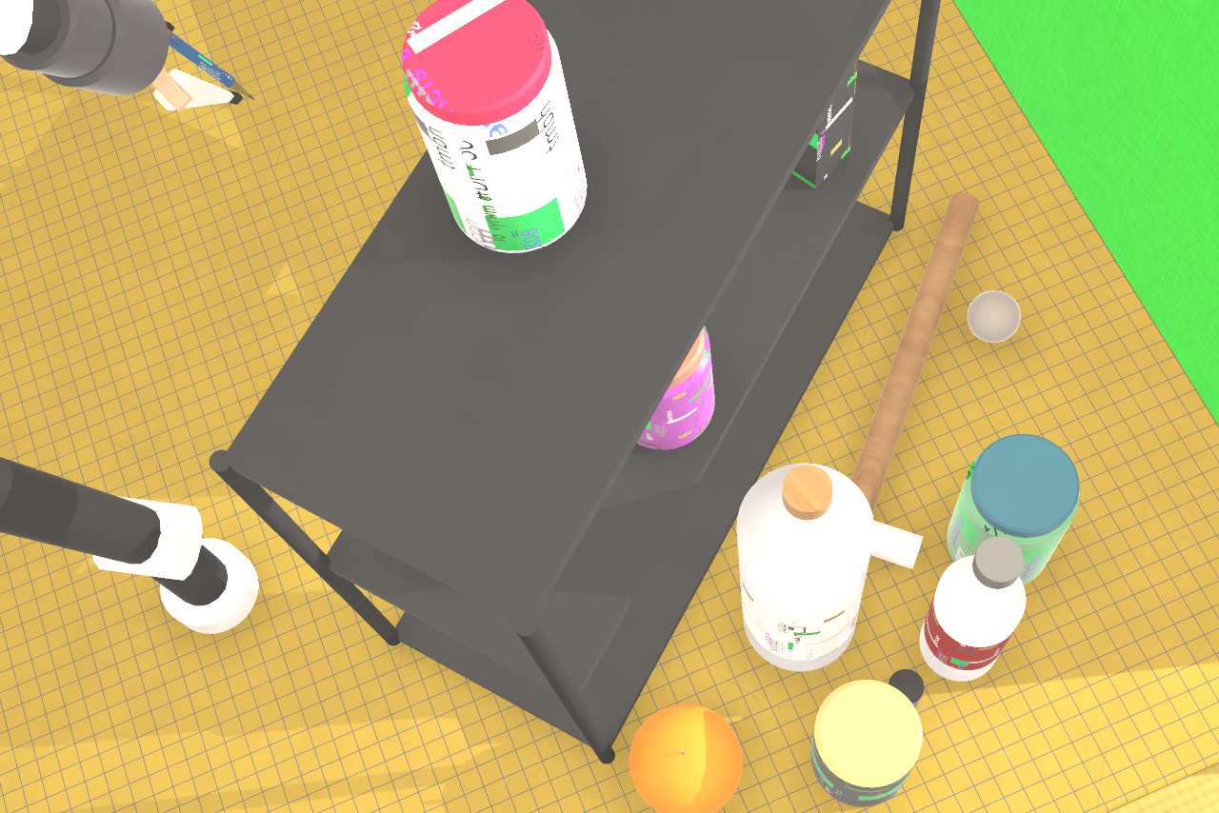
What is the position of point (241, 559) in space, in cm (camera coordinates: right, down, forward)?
(-29.5, 12.2, 123.7)

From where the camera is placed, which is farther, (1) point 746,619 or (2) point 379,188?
(2) point 379,188

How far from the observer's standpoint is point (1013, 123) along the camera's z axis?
4.436 ft

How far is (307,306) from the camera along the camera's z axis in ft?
4.44

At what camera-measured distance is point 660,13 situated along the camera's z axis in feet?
3.04

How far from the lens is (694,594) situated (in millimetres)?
1223

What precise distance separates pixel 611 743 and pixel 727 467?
0.24 meters

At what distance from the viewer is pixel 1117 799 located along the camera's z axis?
3.724 ft

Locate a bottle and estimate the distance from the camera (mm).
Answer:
(803,564), 961 mm

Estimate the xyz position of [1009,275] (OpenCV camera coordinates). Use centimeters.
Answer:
(33.6, -11.0, 129.9)

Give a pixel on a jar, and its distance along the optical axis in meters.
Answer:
[1016, 500], 1.075 meters

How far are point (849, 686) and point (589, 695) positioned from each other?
216 mm

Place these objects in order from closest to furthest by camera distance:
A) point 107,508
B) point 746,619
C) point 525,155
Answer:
point 525,155 → point 107,508 → point 746,619

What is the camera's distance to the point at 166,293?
1.37 meters

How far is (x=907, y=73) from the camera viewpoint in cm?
138.1

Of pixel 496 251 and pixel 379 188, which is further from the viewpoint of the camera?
pixel 379 188

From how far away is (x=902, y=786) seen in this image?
115.3 centimetres

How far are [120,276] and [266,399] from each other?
592 millimetres

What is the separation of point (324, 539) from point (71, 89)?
0.53 m
